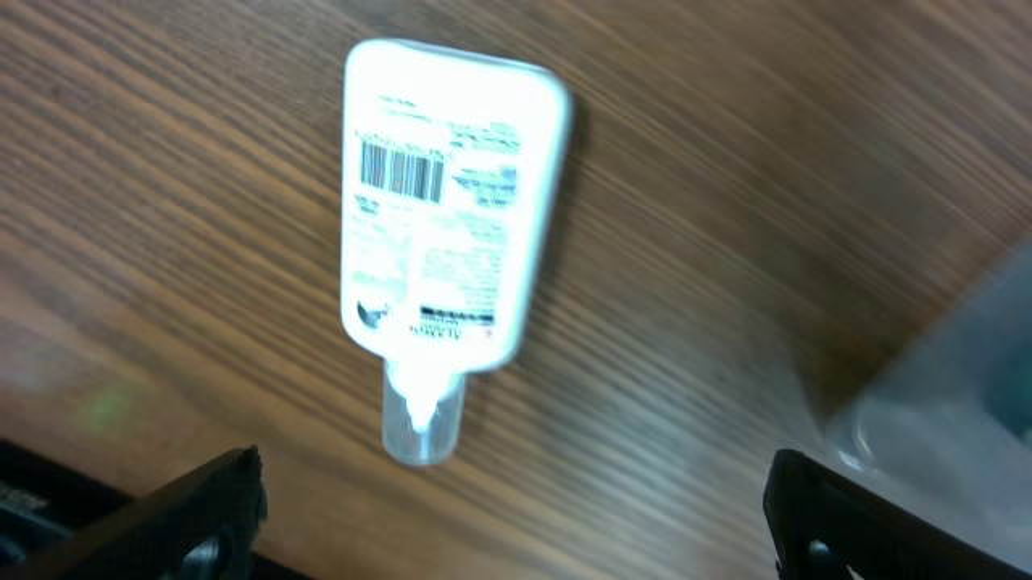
The white bottle at (457, 115) has a depth from the camera of 13 cm.
The real width of the white bottle at (457, 115) is roughly 6 cm.
